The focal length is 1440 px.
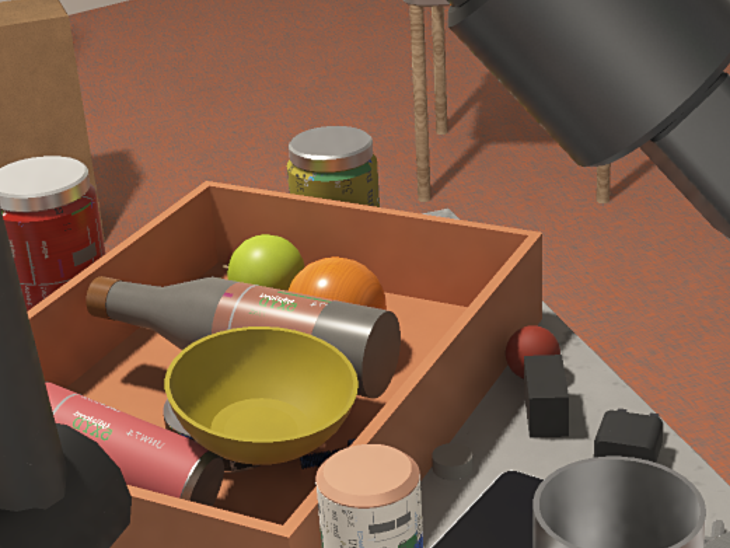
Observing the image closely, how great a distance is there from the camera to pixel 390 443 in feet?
2.91

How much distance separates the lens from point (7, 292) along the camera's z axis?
608 mm

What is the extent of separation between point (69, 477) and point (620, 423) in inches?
16.35

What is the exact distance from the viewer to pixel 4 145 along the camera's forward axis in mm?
2847

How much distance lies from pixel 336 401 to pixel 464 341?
0.350 feet

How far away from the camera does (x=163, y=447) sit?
0.89 metres

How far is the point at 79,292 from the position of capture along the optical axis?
1067 mm

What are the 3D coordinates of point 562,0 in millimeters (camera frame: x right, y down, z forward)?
(56, -77, 407)

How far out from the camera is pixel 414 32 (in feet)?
9.61

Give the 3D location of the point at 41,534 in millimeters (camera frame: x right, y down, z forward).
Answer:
(-143, 115, 637)

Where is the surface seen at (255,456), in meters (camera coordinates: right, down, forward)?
(-0.066, 0.110, 0.866)

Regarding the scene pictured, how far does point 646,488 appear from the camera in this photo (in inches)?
30.32

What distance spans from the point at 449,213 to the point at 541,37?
0.90 metres

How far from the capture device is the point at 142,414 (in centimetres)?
103.3

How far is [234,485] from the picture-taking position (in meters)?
0.95
